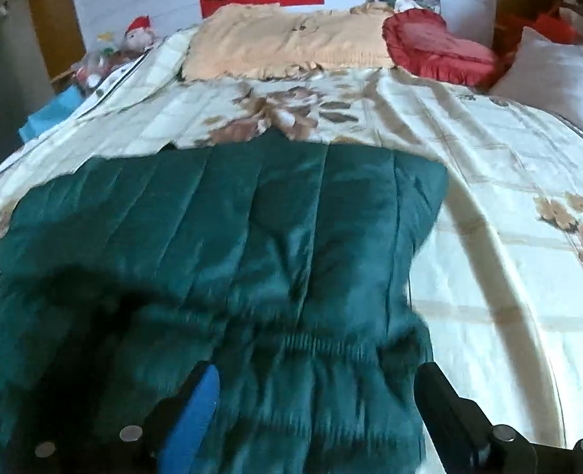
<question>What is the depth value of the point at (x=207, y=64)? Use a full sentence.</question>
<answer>The range from the camera to the point at (x=207, y=64) is 91.4 cm.</answer>
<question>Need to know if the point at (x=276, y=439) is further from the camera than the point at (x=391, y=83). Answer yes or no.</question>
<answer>No</answer>
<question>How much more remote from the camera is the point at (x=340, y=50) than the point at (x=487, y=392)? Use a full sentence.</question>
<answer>The difference in camera distance, the point at (x=340, y=50) minus the point at (x=487, y=392), is 66.7 cm.</answer>
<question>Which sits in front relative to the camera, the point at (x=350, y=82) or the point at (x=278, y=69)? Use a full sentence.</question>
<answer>Between the point at (x=278, y=69) and the point at (x=350, y=82), the nearer to the camera turns out to be the point at (x=350, y=82).</answer>
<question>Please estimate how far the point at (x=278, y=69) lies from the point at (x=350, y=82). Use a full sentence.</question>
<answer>Measured in 3D, the distance from the point at (x=278, y=69) to the point at (x=350, y=82) is 35.9 cm.</answer>
